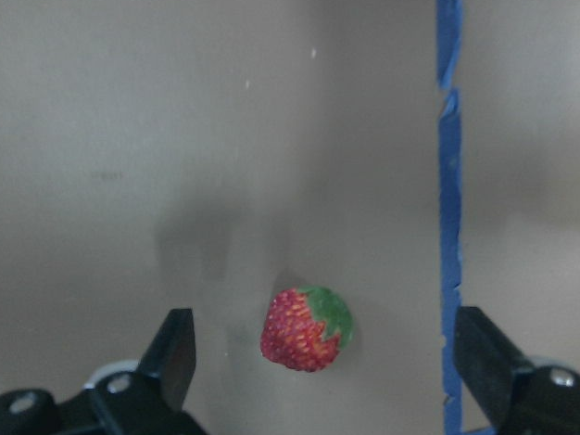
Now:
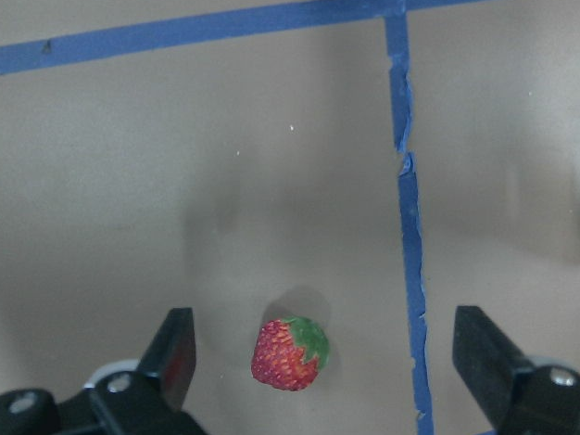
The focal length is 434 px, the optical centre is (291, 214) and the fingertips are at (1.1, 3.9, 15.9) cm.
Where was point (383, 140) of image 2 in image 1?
[423, 73]
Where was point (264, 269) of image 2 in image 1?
[276, 230]
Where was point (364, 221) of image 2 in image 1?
[396, 173]
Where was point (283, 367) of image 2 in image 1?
[299, 345]
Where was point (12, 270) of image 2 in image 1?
out of view
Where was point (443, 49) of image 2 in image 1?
out of view
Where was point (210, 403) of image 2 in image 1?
[213, 385]
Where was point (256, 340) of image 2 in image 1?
[266, 313]
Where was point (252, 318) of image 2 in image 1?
[261, 288]
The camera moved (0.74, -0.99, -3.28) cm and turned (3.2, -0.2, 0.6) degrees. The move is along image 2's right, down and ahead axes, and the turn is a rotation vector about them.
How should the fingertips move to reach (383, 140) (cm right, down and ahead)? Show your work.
Same point in image 1: (423, 73)
Lens distortion: small
Without the rotation = (423, 73) rotated by (-3.2, 0.2, -0.6) degrees = (421, 98)
Disparity in y = 98 - 140 = -42 px
Pixels from centre = 98 - 214 = -116 px
Depth = (focal length * move down - pixels from centre * move ahead) / disparity = (434 * (-0.99) - (-116) * (-3.28)) / (-42) = (-429.66 - 380.48) / (-42) = -810.14 / (-42) = 19.3 cm
Right of the camera = (x - centre x) * depth / focal length = (383 - 291) * 19.3 / 434 = 4.1 cm
Down from the camera = (y - centre y) * depth / focal length = (140 - 214) * 19.3 / 434 = -3.3 cm
From the fingertips = (right, down, depth) - fingertips = (4.1, -3.3, 19.3) - (1.1, 3.9, 15.9) = (3.0, -7.2, 3.4) cm
Would the fingertips close on that exact spot? no
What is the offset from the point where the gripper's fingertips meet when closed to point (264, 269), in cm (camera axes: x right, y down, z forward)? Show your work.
Same point in image 1: (276, 230)
Lens distortion: small
Without the rotation = (276, 230) rotated by (-3.2, 0.2, -0.6) degrees = (278, 254)
Disparity in y = 254 - 269 = -15 px
Pixels from centre = 254 - 214 = 40 px
Depth = (focal length * move down - pixels from centre * move ahead) / disparity = (434 * (-0.99) - 40 * (-3.28)) / (-15) = (-429.66 - (-131.2)) / (-15) = -298.46 / (-15) = 19.9 cm
Right of the camera = (x - centre x) * depth / focal length = (264 - 291) * 19.9 / 434 = -1.2 cm
Down from the camera = (y - centre y) * depth / focal length = (269 - 214) * 19.9 / 434 = 2.5 cm
From the fingertips = (right, down, depth) - fingertips = (-1.2, 2.5, 19.9) - (1.1, 3.9, 15.9) = (-2.3, -1.4, 4.0) cm
Would the fingertips close on that exact spot? no
